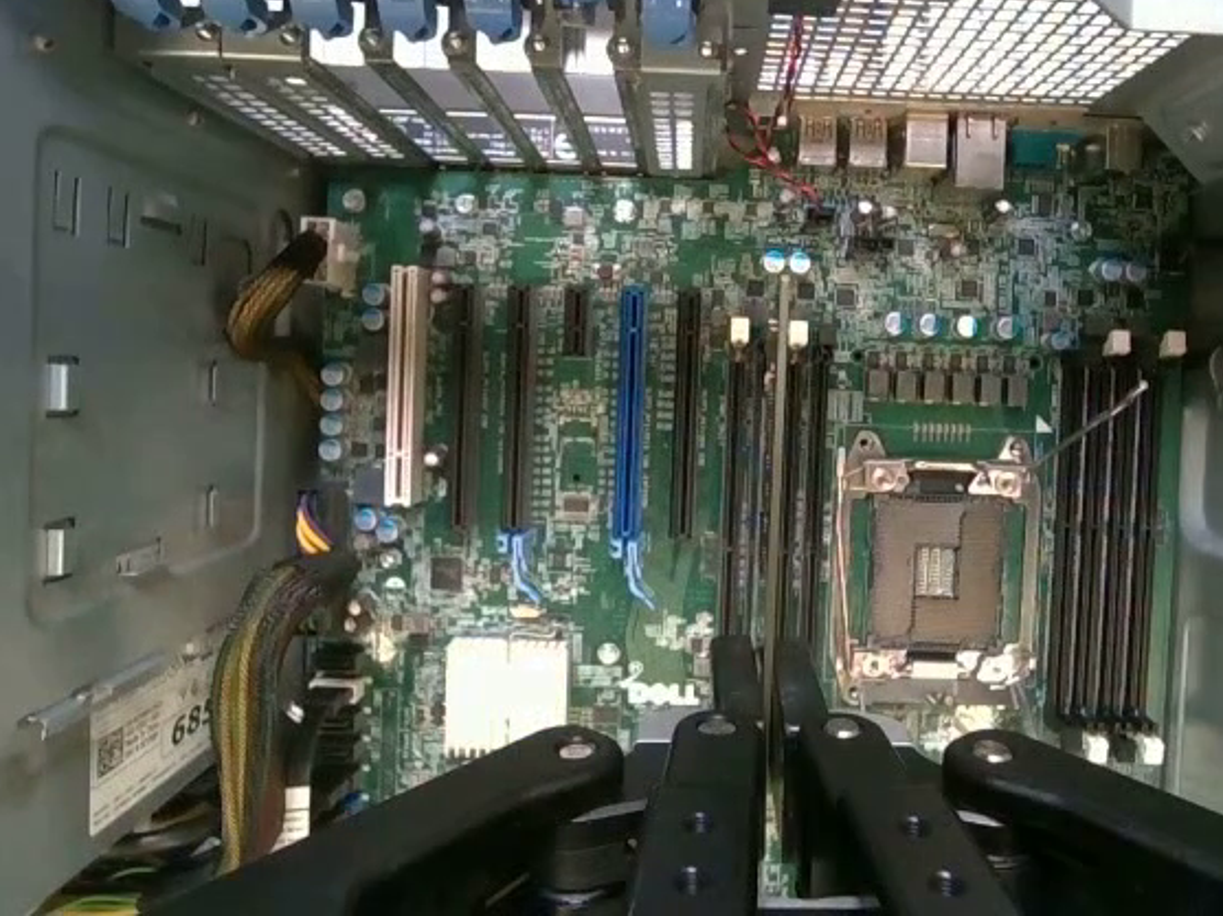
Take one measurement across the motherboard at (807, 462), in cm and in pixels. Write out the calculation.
True size ≈ 32.0 cm
Endpoints: (321, 475), (1175, 453)
Size in the image = √((1175 − 321)² + (475 − 453)²) = 854 px
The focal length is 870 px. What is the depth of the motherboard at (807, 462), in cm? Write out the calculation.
Depth = focal length × true size ÷ size in the image = 870 × 32.0 ÷ 854 = 32.6 cm
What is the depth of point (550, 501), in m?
0.323
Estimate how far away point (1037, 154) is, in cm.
31.5
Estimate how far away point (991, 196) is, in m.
0.320
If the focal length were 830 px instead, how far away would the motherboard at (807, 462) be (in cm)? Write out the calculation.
Depth = focal length × true size ÷ size in the image = 830 × 32.0 ÷ 854 = 31.1 cm
